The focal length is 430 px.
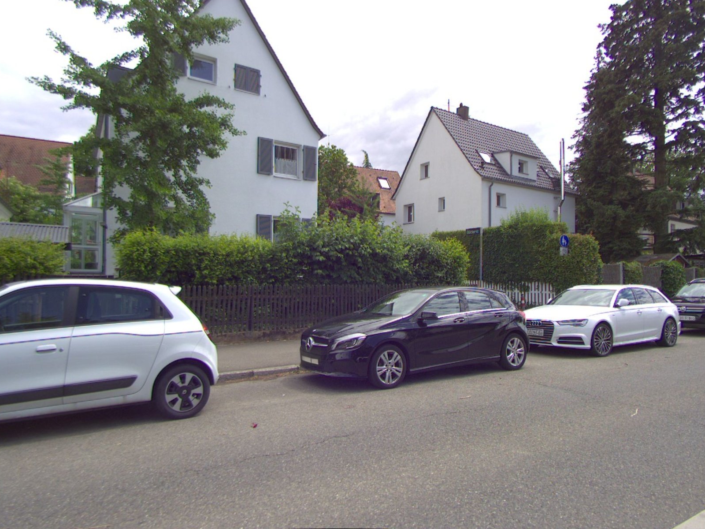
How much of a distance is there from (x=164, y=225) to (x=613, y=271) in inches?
685

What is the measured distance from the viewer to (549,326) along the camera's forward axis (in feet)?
29.6

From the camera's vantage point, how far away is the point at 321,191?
30911 millimetres

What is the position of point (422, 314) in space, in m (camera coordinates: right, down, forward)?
(1.07, 0.73, 6.66)

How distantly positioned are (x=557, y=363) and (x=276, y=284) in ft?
19.6

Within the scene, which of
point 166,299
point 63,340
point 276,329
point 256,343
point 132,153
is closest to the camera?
point 63,340

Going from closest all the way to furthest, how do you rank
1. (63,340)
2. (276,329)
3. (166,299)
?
(63,340), (166,299), (276,329)

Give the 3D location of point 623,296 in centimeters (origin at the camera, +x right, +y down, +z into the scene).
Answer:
(598, 69, 973)

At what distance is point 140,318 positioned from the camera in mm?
4749

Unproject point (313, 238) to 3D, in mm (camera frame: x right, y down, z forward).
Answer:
(-981, -633, 10912)

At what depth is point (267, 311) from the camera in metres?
9.81

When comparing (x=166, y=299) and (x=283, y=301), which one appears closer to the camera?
(x=166, y=299)

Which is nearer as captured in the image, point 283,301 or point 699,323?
point 283,301

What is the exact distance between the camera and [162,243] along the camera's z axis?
8988 mm

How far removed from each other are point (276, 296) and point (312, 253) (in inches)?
56.1

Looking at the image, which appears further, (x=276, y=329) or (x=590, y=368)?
(x=276, y=329)

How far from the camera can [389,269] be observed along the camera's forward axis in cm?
1196

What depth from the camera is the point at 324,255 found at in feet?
36.1

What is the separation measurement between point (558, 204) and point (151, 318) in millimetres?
29850

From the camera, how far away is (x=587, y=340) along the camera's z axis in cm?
908

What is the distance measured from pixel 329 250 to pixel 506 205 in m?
18.9

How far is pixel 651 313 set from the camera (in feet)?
34.1

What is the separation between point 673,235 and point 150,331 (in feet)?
99.5
